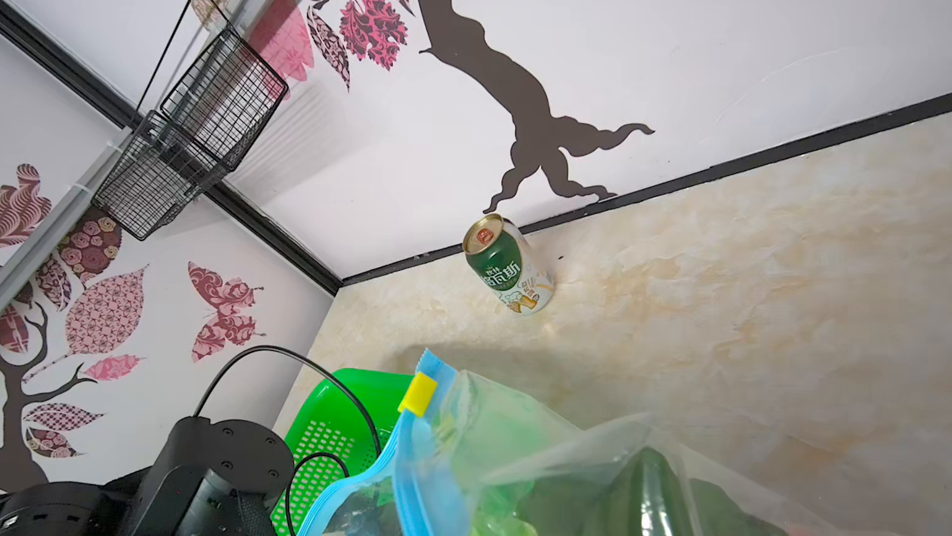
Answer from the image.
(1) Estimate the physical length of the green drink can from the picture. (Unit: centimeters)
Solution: ~12.1 centimetres
